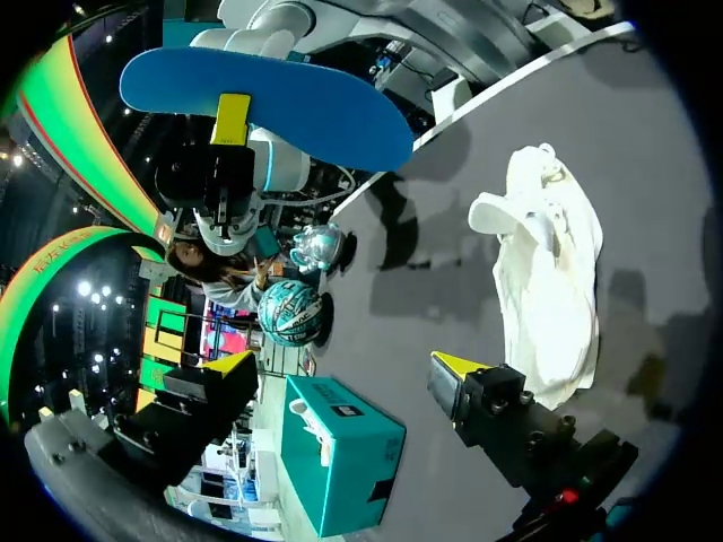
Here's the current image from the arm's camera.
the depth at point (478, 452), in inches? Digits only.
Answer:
8.6
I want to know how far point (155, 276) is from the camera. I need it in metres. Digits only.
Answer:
4.998
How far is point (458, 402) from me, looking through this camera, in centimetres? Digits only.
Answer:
7.2
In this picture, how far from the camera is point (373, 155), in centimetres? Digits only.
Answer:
20.2
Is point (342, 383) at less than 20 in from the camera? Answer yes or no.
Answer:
No
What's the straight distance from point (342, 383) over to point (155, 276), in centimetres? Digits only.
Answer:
707.4
